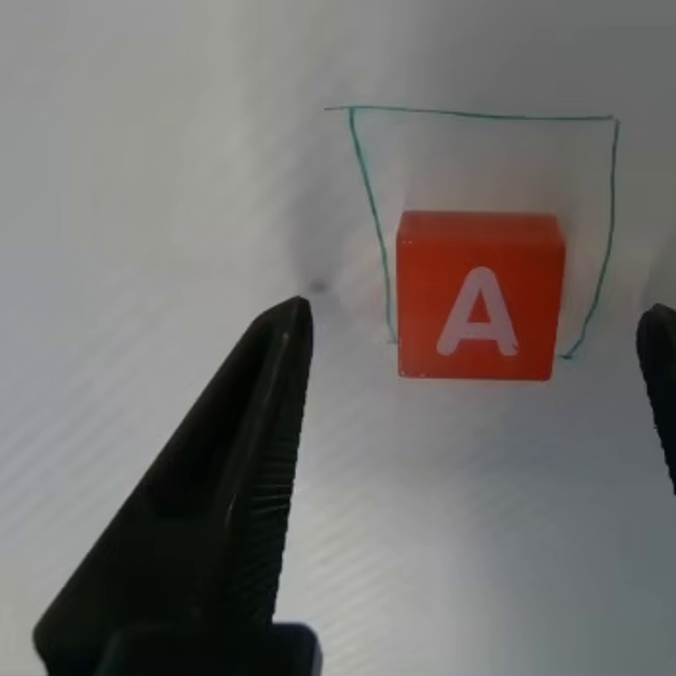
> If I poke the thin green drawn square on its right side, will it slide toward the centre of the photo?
yes
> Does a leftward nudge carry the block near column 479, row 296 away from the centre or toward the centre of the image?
toward the centre
